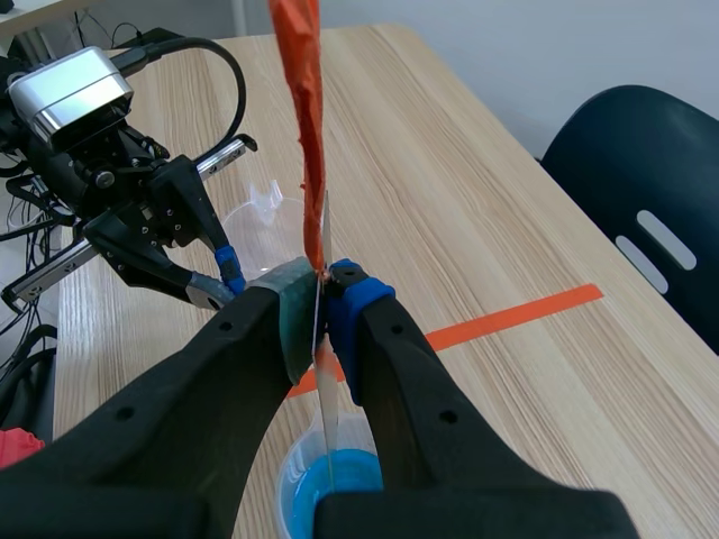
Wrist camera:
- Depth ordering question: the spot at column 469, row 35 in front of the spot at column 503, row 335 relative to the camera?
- No.
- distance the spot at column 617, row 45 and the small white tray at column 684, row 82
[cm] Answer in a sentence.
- I don't see a small white tray.
